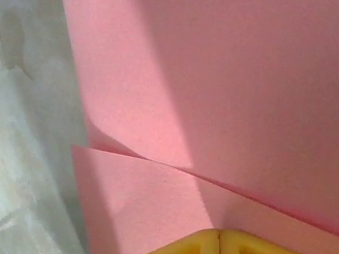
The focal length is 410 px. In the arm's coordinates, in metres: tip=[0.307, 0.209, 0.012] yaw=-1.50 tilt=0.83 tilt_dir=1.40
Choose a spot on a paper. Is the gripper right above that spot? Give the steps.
Paper: pixel (237, 22)
Spot straight below the gripper: (225, 247)
Gap right in the picture: about 0.005 m
Gap up in the picture: about 0.052 m
Picture right, in the arm's axes = (cos(yaw), sin(yaw)) = (cos(-1.50), sin(-1.50)) = (0.071, -0.997)
Picture up, in the arm's axes = (-sin(yaw), cos(yaw)) = (0.997, 0.071)
Move = gap right * picture right + gap up * picture up = 0.005 * (0.071, -0.997) + 0.052 * (0.997, 0.071) = (0.052, -0.001) m
Goal = tip + move = (0.307, 0.209) + (0.052, -0.001) = (0.359, 0.208) m
Length of the move = sqrt(0.052^2 + (-0.001)^2) = 0.052 m
Lined up (within 0.02 m)? 0.052 >= 0.02, so no
